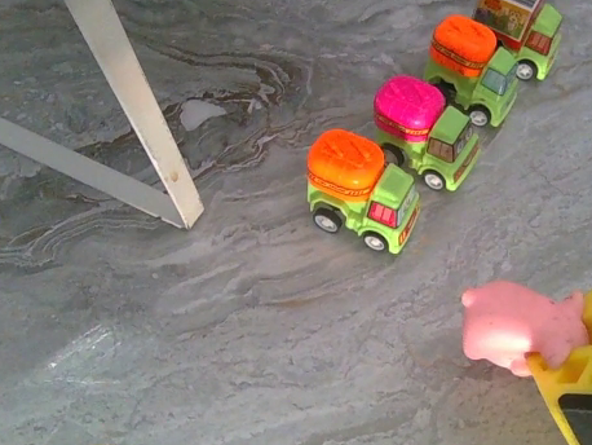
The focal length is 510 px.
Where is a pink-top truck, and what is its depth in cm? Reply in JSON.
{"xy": [428, 136], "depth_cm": 22.3}
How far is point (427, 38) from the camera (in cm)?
28.6
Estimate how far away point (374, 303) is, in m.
0.213
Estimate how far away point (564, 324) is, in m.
0.170
